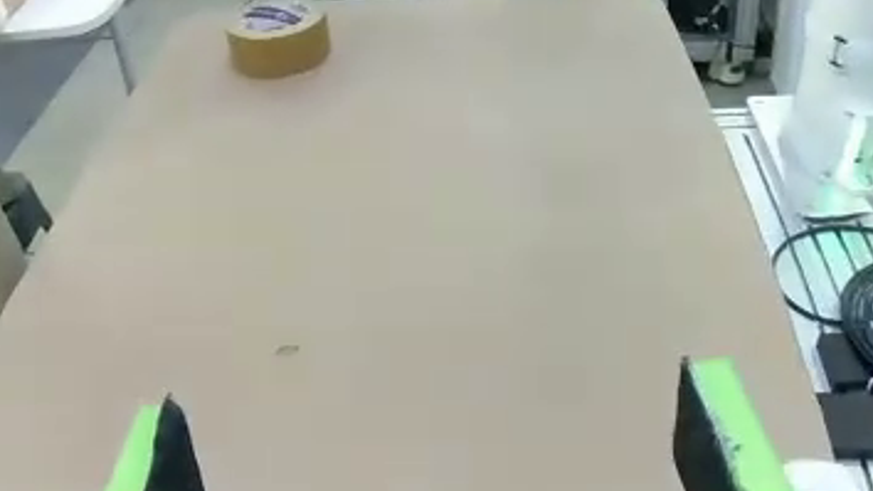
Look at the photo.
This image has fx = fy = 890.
* **the tape roll at pixel [277, 40] measured width:** 106 millimeters.
